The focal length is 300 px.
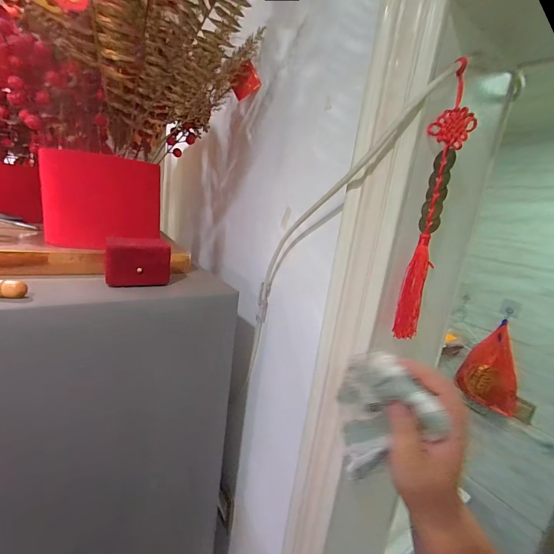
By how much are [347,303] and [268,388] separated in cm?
24.0

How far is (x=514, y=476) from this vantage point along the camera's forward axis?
1037mm

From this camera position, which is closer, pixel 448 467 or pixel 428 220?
pixel 448 467

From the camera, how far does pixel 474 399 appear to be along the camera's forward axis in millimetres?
1227

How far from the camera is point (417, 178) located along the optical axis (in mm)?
296

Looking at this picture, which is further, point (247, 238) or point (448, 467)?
point (247, 238)

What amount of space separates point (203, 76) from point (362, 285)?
0.356 m

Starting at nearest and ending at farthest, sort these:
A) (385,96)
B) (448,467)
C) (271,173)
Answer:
(448,467) → (385,96) → (271,173)

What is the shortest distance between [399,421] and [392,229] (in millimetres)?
174

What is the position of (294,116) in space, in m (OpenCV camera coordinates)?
(0.024, -0.226, 0.428)

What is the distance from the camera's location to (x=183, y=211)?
2.783 feet

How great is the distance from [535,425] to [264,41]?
57.64 inches

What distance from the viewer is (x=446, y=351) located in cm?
136.5

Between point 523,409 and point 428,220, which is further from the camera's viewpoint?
point 523,409

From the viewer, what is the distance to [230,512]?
0.627 m

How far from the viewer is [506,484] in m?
1.070

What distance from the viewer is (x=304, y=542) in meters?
0.411

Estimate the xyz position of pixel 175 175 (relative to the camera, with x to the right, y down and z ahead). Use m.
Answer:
(-0.300, -0.300, 0.900)

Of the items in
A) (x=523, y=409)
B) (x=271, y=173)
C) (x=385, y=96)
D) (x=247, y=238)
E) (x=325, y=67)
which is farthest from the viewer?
(x=523, y=409)

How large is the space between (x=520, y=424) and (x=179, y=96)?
1482 millimetres

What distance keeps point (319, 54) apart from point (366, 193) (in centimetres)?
21.2

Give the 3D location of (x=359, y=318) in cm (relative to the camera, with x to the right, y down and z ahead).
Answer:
(9.0, 4.5, 33.1)

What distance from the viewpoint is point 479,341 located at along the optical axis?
3.934 ft
